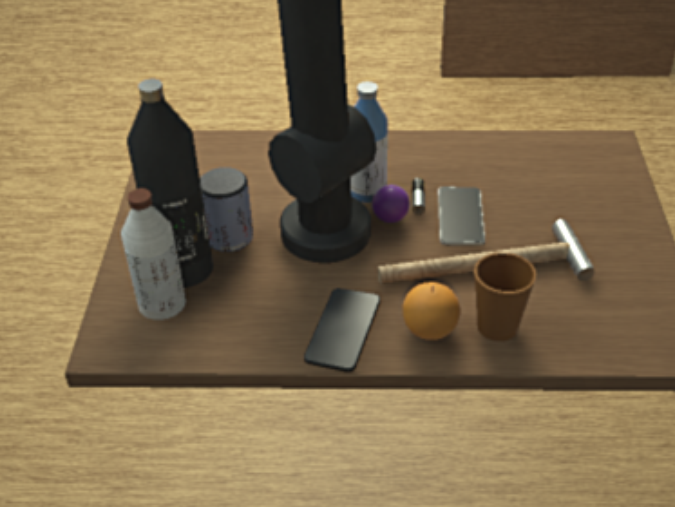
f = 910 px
<question>What distance is the bottle at (171, 178) from the camera at?</question>
<answer>1.21 metres.</answer>
<question>Where along the depth axis is the phone at (460, 216), counting from the camera?</question>
<answer>1.44 metres.</answer>
<question>Give me the depth of the can at (227, 209).</question>
<answer>1.34 metres.</answer>
